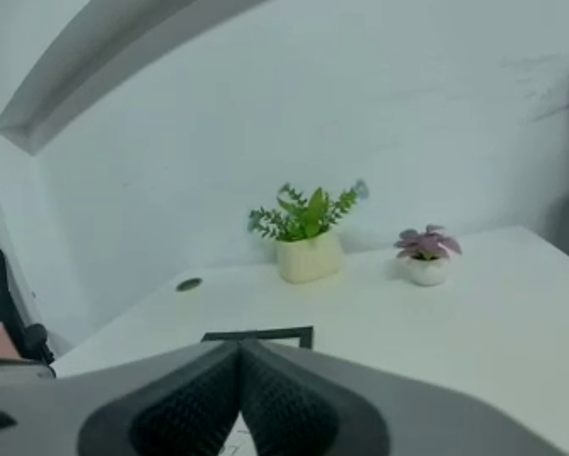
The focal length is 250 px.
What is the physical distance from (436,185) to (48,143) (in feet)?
4.154

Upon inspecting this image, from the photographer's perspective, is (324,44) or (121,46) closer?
(324,44)

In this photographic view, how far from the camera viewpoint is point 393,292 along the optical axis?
1.223 ft

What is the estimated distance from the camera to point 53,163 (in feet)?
2.392

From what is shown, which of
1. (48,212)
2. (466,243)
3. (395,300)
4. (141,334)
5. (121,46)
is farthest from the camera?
(48,212)

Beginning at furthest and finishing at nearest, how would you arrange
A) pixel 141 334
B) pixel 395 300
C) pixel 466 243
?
1. pixel 466 243
2. pixel 141 334
3. pixel 395 300

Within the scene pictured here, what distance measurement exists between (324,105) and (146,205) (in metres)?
0.542

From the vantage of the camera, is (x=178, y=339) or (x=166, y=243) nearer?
(x=178, y=339)

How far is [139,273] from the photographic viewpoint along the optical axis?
748mm

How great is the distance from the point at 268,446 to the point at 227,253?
573 millimetres

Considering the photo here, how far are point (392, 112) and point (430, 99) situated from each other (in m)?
0.081

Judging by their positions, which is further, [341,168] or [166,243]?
[166,243]

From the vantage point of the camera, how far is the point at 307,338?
298 mm

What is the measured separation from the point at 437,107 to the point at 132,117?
2.407 ft

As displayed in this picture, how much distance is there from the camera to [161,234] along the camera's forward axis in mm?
677

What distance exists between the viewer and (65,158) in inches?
27.69

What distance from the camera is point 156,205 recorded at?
65.3 cm

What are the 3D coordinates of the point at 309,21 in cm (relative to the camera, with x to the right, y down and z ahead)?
(6.5, -41.8, 43.7)

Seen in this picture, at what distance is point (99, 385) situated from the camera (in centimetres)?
5.8

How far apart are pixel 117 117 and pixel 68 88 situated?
302 mm

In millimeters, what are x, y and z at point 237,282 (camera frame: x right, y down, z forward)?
(-97, 116, 532)

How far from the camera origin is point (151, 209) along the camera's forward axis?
2.168 ft

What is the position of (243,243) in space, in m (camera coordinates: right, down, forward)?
(-0.101, 0.038, 0.619)
